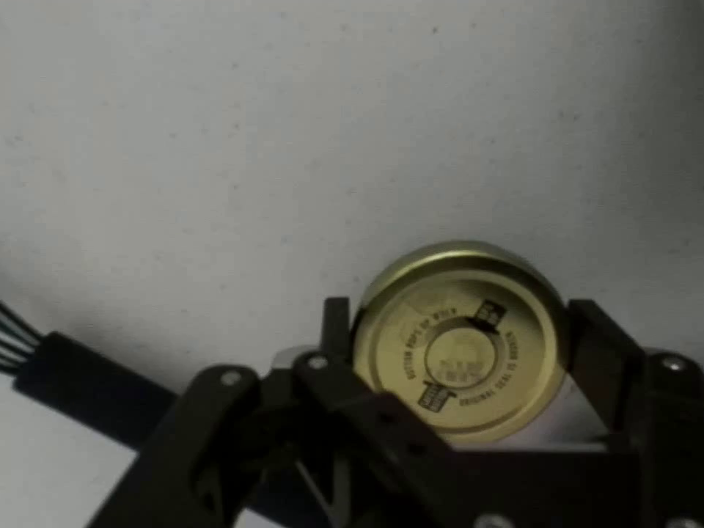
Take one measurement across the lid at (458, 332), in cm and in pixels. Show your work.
Real span ≈ 6.8 cm
Edges: (379, 275), (552, 399)
Apparent span = √((552 − 379)² + (399 − 275)²) = 213 px
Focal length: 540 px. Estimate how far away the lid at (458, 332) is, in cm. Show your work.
Depth = focal length × real span / apparent span = 540 × 6.8 / 213 = 17.2 cm
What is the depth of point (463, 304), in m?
0.165
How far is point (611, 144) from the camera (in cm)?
16.2
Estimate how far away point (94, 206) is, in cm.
17.2
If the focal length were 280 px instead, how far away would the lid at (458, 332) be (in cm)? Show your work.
Depth = focal length × real span / apparent span = 280 × 6.8 / 213 = 8.9 cm
